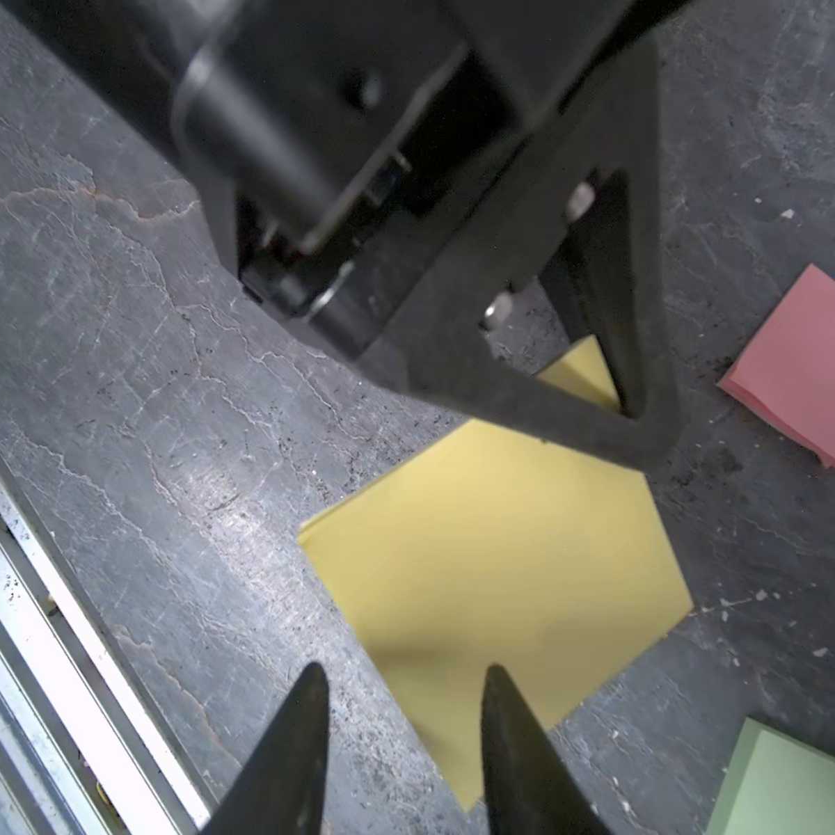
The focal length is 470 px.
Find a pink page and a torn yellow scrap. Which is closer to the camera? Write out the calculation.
Pink page: pixel (831, 372), depth ≈ 23.6 cm
Torn yellow scrap: pixel (501, 554), depth ≈ 10.4 cm
Compare the depths: 10.4 < 23.6
Closer: torn yellow scrap
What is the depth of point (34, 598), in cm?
25.1
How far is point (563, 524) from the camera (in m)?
0.109
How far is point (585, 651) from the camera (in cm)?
11.3
